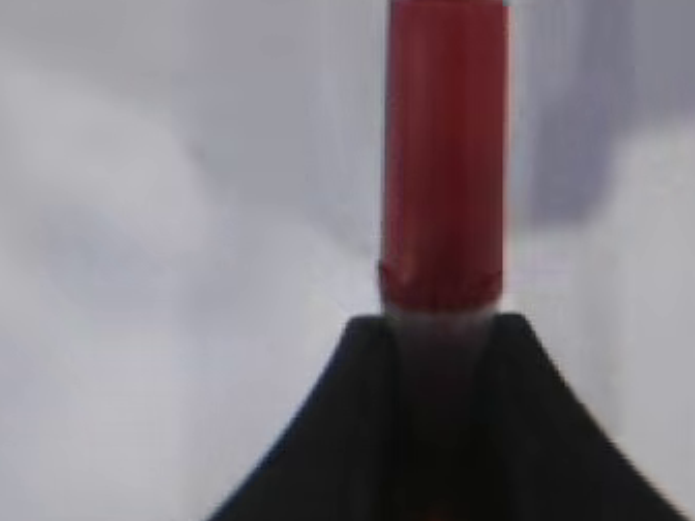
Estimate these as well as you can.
If I drew a straight line from the spot at pixel [536, 32] to the red cap at pixel [445, 145], how long would it be in millimetres?
=> Straight line: 32 millimetres.
If I drew a straight line from the spot at pixel [96, 342] to the spot at pixel [687, 253], how long would it be in millimetres?
=> Straight line: 86 millimetres.
If I drew a straight line from the spot at pixel [621, 507] to the spot at pixel [329, 230], how long would it be in millimetres?
=> Straight line: 70 millimetres.
If I drew a straight line from the spot at pixel [437, 395] to the spot at pixel [158, 197], how long would it be in millimetres?
=> Straight line: 55 millimetres.
Work out how far the red cap at pixel [445, 145] is from the camera's viewpoint. (Unit: millimetres)
=> It's 101 millimetres away.
